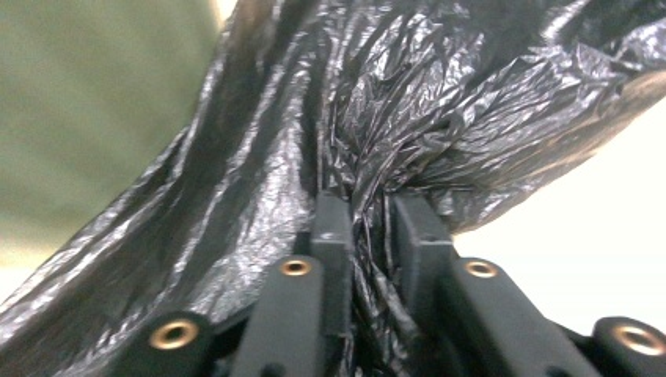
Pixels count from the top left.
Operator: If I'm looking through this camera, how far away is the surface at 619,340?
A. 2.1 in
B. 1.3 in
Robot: A
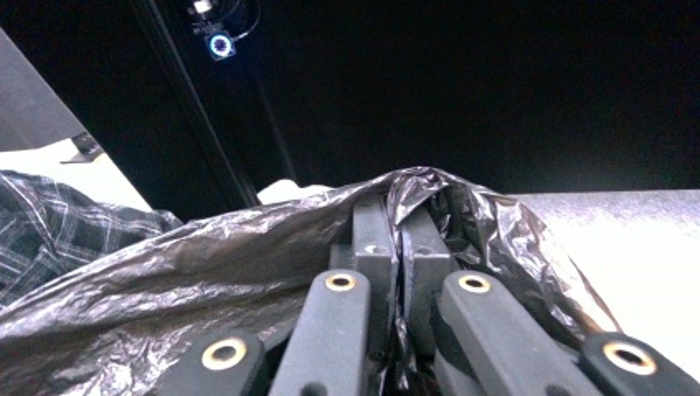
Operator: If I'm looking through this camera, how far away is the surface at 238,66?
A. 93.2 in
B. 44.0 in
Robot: B
